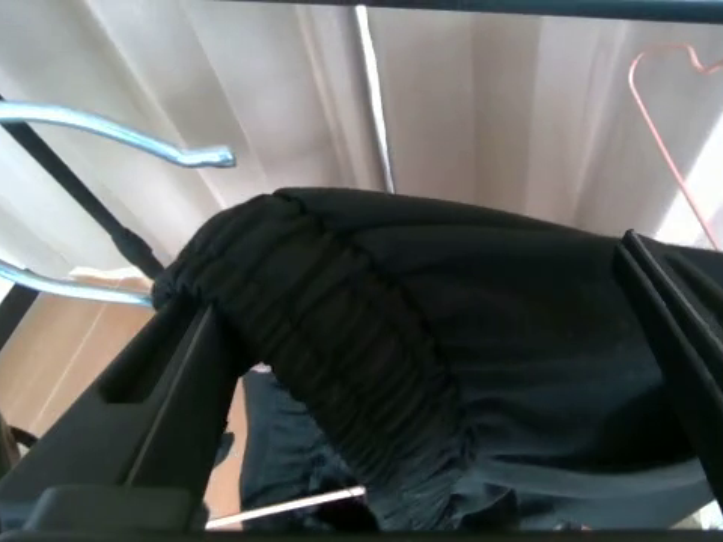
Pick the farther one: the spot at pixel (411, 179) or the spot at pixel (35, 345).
spot at pixel (35, 345)

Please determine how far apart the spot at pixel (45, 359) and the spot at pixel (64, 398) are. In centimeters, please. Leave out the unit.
17

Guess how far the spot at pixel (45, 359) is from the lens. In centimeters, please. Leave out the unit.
160

